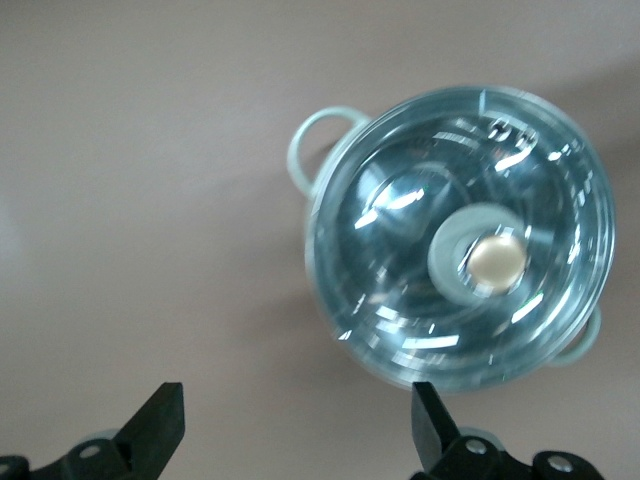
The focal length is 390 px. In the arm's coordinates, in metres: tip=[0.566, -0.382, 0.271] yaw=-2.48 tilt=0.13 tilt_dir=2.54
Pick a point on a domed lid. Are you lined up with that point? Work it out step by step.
Domed lid: pixel (461, 232)
Where the gripper would land: (304, 249)
Error right in the picture ≈ 0.108 m
Error up in the picture ≈ 0.048 m
Picture right, in the arm's axes = (cos(yaw), sin(yaw)) = (cos(-2.48), sin(-2.48)) = (-0.789, -0.614)
Picture up, in the arm's axes = (-sin(yaw), cos(yaw)) = (0.614, -0.789)
Move = error right × picture right + error up × picture up = 0.108 × (-0.789, -0.614) + 0.048 × (0.614, -0.789) = (-0.056, -0.104) m
Goal = tip + move = (0.566, -0.382) + (-0.056, -0.104) = (0.510, -0.486) m
Length of the move = √((-0.056)² + (-0.104)²) = 0.118 m
Lined up (within 0.02 m)? 0.118 ≥ 0.02, so no
